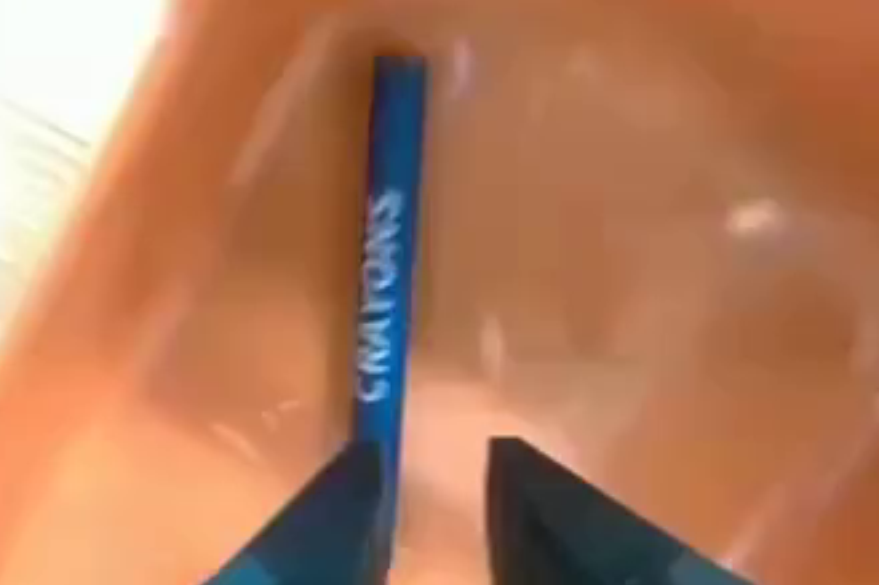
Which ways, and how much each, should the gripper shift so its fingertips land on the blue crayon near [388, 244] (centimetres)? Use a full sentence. My fingers reach the blue crayon near [388, 244] once I move 0.7 cm left, 2.1 cm up and 3.2 cm forward.
